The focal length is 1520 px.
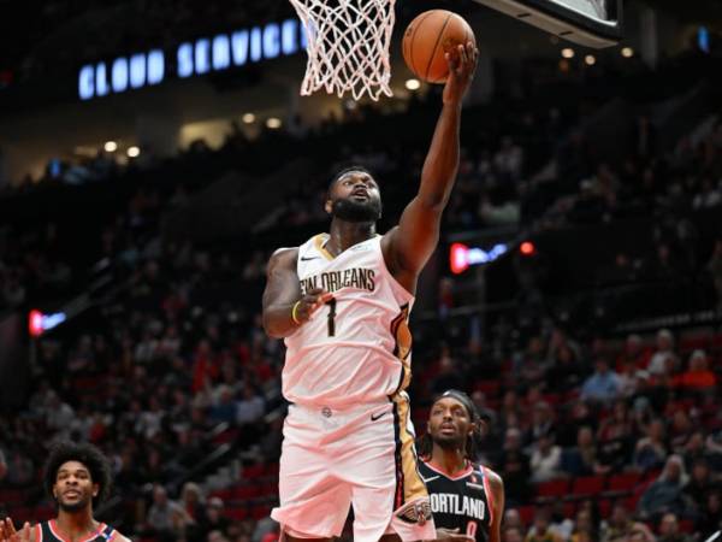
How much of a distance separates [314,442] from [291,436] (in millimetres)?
139

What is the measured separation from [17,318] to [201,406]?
7.46 m

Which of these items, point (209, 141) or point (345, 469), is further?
point (209, 141)

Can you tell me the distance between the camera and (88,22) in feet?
113

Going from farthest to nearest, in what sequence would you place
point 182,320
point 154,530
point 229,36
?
point 229,36, point 182,320, point 154,530

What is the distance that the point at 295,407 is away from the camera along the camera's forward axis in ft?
21.0

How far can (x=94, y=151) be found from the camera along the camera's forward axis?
3691 centimetres

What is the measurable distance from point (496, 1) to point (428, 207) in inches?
48.9

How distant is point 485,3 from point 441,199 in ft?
3.60

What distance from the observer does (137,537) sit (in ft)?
53.3

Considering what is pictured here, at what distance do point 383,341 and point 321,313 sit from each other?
28 cm

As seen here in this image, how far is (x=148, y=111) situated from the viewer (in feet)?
112

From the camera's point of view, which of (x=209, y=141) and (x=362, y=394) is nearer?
(x=362, y=394)

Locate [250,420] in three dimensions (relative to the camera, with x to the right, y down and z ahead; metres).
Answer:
(-1.42, 1.94, 19.70)

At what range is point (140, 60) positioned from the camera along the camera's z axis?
31.7 m

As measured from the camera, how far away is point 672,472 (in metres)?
12.7

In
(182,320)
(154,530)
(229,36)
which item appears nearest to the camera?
(154,530)

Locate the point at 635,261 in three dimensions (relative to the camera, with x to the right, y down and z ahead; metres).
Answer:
(3.53, -0.12, 19.58)

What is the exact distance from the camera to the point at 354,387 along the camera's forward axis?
6.23 m

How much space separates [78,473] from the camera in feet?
24.4

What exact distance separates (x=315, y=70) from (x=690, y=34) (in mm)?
22060

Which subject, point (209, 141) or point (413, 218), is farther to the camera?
point (209, 141)

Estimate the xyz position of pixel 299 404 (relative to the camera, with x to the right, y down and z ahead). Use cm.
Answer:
(-26, 55, 636)
